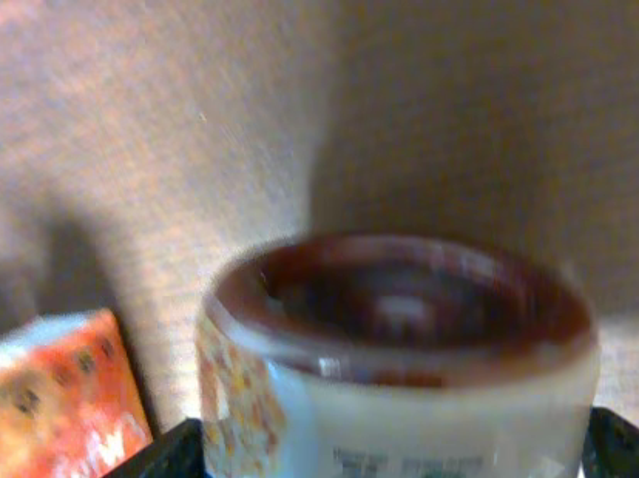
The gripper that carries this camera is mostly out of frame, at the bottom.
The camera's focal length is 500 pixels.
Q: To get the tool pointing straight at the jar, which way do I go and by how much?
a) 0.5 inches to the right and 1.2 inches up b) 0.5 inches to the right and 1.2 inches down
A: a
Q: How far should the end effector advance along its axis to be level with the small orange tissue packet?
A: 0.5 inches.
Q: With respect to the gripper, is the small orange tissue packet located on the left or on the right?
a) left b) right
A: a
